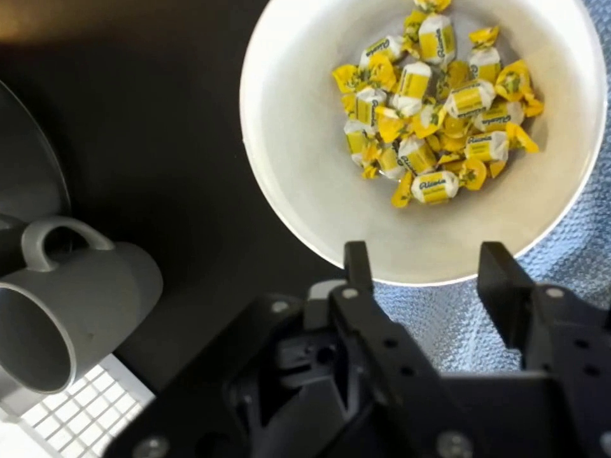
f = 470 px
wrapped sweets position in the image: [436, 114]
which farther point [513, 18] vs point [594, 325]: Point [513, 18]
